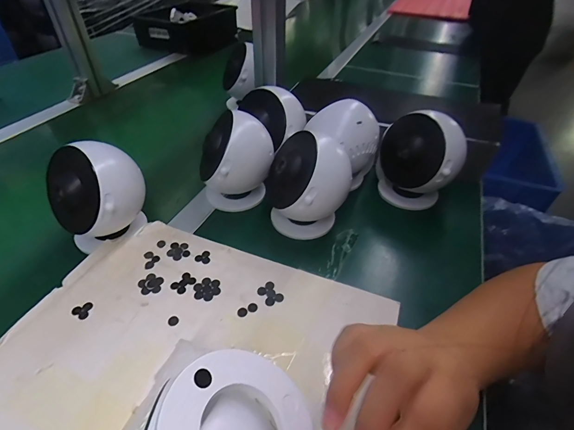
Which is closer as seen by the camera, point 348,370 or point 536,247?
point 348,370

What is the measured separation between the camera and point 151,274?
0.380 m

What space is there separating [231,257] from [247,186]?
10.0 centimetres

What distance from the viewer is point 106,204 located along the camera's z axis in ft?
1.153

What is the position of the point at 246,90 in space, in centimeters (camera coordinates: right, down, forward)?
(-7.9, -24.5, 65.2)

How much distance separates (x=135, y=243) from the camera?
40.9 centimetres

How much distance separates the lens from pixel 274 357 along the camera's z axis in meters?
0.311

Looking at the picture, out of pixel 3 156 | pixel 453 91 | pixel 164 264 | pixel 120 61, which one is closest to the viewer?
pixel 164 264

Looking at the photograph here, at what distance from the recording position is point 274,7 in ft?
1.580

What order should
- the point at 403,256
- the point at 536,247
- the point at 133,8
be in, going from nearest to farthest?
the point at 403,256
the point at 536,247
the point at 133,8

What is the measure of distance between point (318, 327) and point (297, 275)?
0.068 metres

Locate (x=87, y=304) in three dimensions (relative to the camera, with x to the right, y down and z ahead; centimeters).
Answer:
(-20.8, 9.3, 34.8)

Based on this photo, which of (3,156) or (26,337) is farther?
(3,156)

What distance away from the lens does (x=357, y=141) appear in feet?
1.441

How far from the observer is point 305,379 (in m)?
0.301

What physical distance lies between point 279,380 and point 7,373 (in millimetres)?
264

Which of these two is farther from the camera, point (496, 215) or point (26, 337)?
point (496, 215)

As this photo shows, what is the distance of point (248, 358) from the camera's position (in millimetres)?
200

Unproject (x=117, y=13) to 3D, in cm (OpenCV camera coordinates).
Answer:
(-69.5, -83.1, 136.9)

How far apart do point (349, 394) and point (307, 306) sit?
0.183 m

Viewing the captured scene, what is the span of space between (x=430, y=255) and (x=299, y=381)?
0.246m

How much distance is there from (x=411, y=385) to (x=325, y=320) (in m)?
0.185

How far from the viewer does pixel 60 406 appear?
27.9 cm
